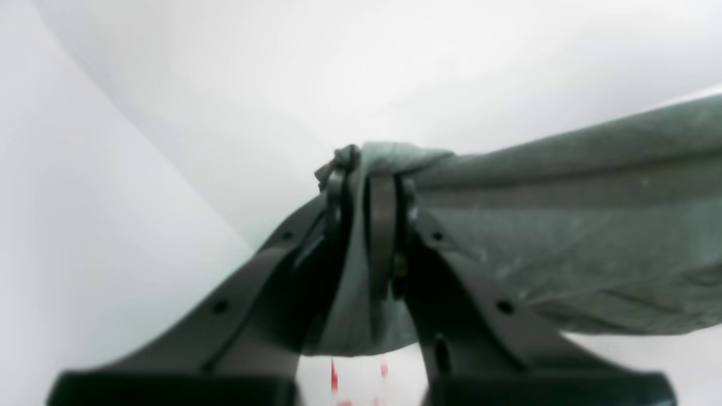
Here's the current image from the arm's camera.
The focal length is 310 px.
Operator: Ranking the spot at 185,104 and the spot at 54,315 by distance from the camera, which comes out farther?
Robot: The spot at 185,104.
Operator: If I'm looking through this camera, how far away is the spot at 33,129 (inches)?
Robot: About 16.2 inches.
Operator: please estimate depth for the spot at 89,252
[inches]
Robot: About 16.8 inches.
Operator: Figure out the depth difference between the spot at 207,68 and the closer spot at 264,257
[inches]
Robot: About 16.8 inches.
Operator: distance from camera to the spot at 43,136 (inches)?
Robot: About 16.5 inches.
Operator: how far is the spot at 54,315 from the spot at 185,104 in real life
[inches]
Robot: About 14.3 inches.
